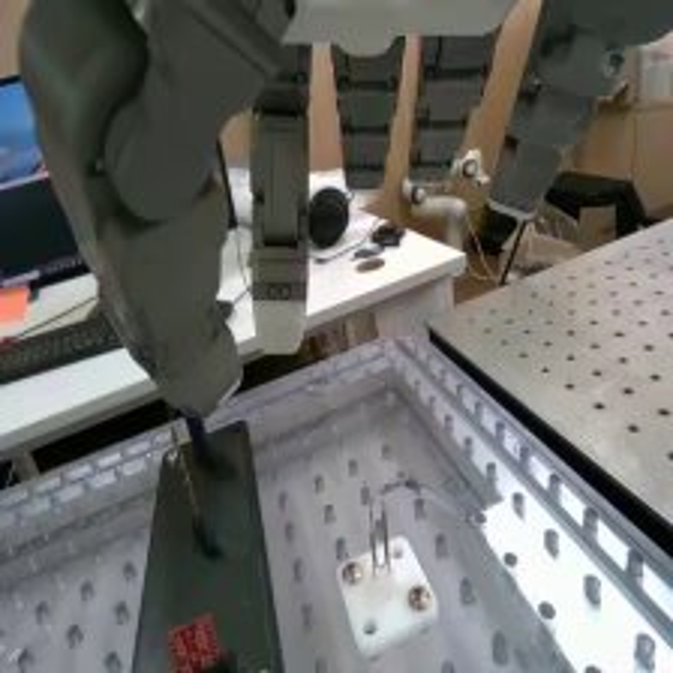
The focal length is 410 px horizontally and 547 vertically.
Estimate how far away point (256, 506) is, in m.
0.264
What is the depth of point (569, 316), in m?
0.375
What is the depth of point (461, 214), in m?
2.612
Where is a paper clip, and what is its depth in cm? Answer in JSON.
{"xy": [386, 539], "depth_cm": 21.5}
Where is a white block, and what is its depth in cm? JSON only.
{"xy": [377, 614], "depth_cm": 18.8}
